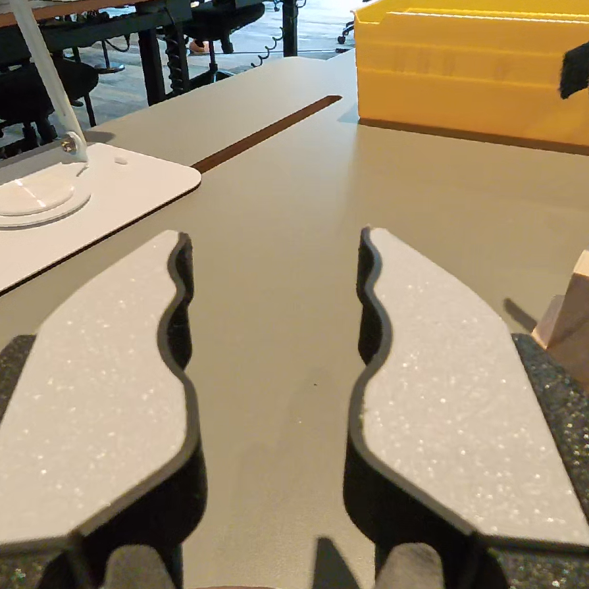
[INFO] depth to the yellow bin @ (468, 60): 48 cm
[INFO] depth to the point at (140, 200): 40 cm
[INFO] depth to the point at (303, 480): 21 cm
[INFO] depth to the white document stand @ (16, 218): 36 cm
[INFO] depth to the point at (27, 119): 201 cm
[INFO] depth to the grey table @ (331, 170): 45 cm
